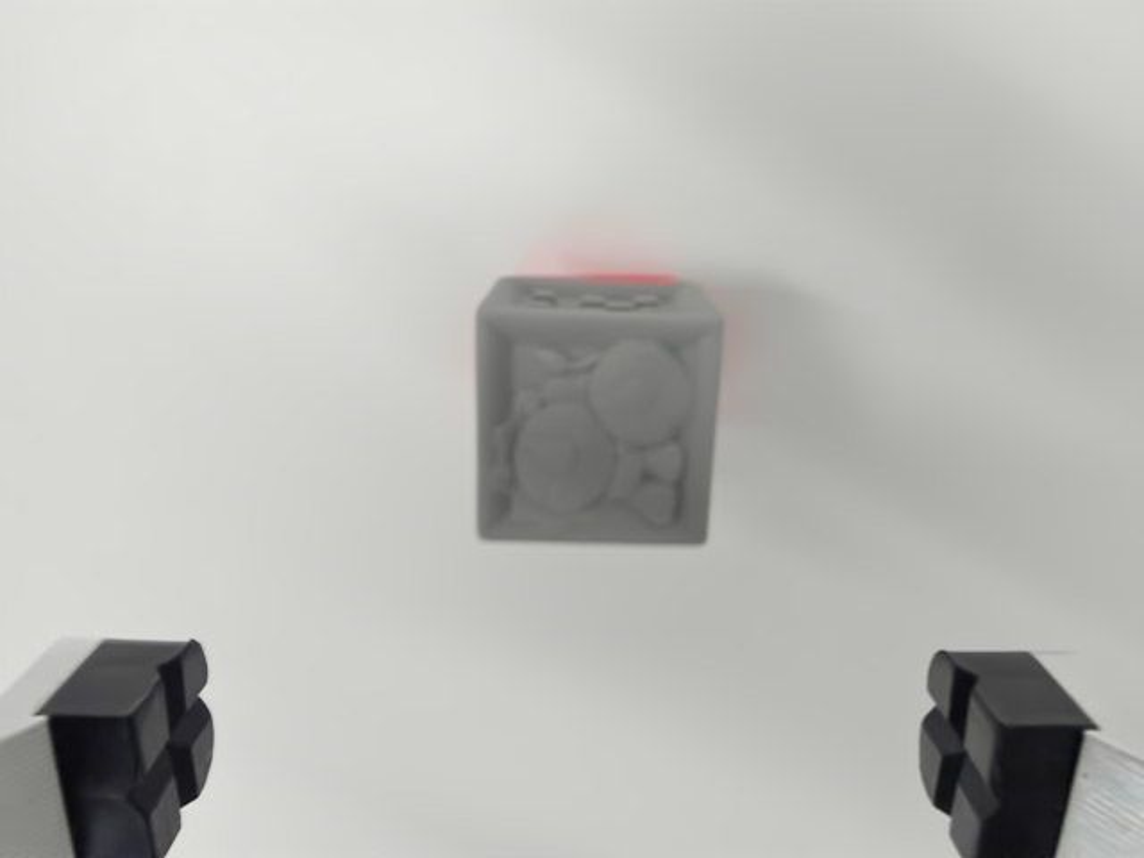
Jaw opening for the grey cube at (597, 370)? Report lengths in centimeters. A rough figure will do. 5 centimeters
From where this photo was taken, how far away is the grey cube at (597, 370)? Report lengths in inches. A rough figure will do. 8 inches
